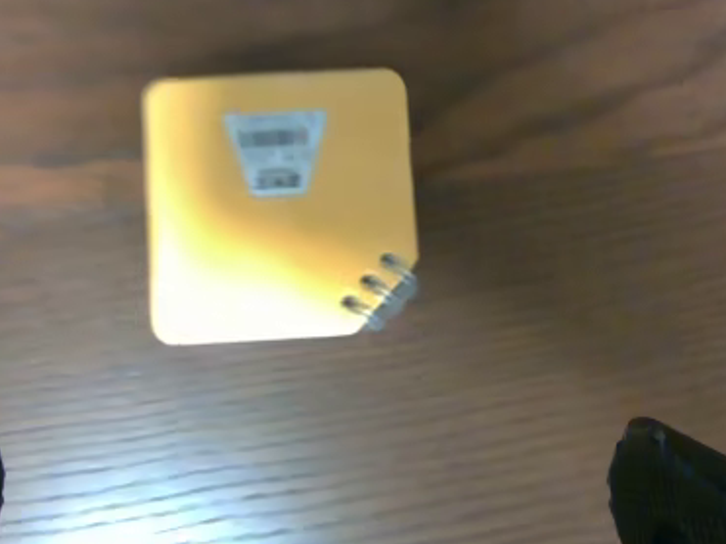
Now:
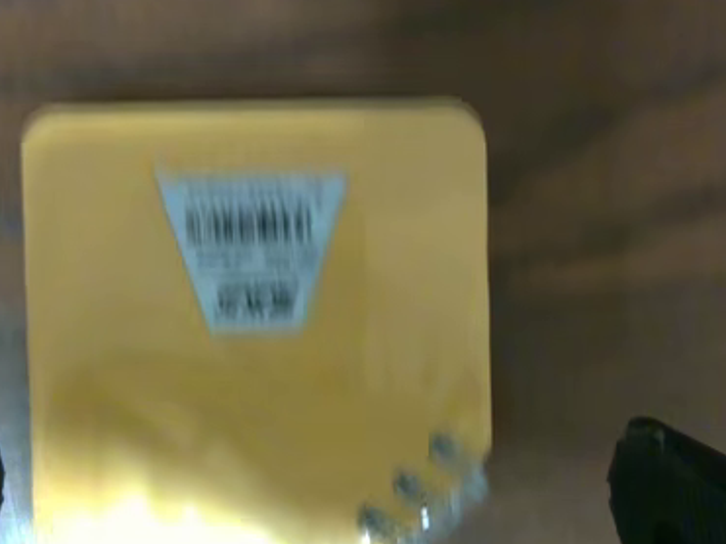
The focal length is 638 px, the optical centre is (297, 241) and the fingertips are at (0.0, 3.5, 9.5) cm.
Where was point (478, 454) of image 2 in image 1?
[410, 264]
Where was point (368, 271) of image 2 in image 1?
[341, 162]
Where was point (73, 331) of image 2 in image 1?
[175, 198]
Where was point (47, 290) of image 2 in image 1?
[163, 175]
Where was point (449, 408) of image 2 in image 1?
[391, 236]
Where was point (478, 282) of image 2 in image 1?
[404, 167]
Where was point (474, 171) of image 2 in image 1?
[399, 105]
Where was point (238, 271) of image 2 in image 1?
[267, 163]
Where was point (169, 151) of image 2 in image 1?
[229, 99]
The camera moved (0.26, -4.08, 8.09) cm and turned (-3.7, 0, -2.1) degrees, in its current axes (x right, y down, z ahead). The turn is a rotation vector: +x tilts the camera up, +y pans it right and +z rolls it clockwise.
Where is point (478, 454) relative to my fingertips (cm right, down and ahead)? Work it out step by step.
Same point in image 1: (410, 264)
Lens distortion: small
Without the rotation = (410, 264) rotated by (3.7, 0, 2.1) degrees = (410, 227)
Disparity in y = 227 - 454 = -227 px
Pixels from centre = 227 - 241 = -14 px
Depth = (focal length * move down - pixels from centre * move ahead) / disparity = (638 * (-4.08) - (-14) * 8.09) / (-227) = (-2603.04 - (-113.26)) / (-227) = -2489.78 / (-227) = 11.0 cm
Right of the camera = (x - centre x) * depth / focal length = (478 - 297) * 11.0 / 638 = 3.1 cm
Down from the camera = (y - centre y) * depth / focal length = (454 - 241) * 11.0 / 638 = 3.7 cm
Offset = (right, down, depth) - fingertips = (3.1, 3.7, 11.0) - (0.0, 3.5, 9.5) = (3.1, 0.2, 1.5) cm
Between the fingers? maybe
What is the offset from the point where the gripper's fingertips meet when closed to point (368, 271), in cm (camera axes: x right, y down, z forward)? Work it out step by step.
Same point in image 1: (341, 162)
Lens distortion: small
Without the rotation = (341, 162) rotated by (3.7, 0, 2.1) degrees = (345, 121)
Disparity in y = 121 - 271 = -150 px
Pixels from centre = 121 - 241 = -120 px
Depth = (focal length * move down - pixels from centre * move ahead) / disparity = (638 * (-4.08) - (-120) * 8.09) / (-150) = (-2603.04 - (-970.8)) / (-150) = -1632.24 / (-150) = 10.9 cm
Right of the camera = (x - centre x) * depth / focal length = (368 - 297) * 10.9 / 638 = 1.2 cm
Down from the camera = (y - centre y) * depth / focal length = (271 - 241) * 10.9 / 638 = 0.5 cm
Offset = (right, down, depth) - fingertips = (1.2, 0.5, 10.9) - (0.0, 3.5, 9.5) = (1.2, -3.0, 1.4) cm
Between the fingers? no
